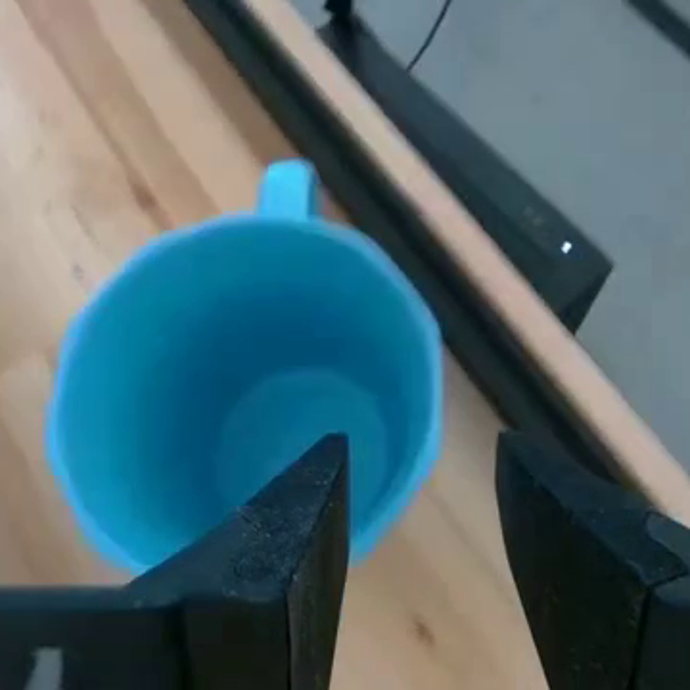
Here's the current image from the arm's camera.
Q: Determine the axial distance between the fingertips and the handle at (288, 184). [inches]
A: Roughly 3 inches.
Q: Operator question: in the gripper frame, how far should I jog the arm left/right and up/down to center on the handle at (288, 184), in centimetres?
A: It's 3 centimetres left and 4 centimetres up in the gripper's frame.
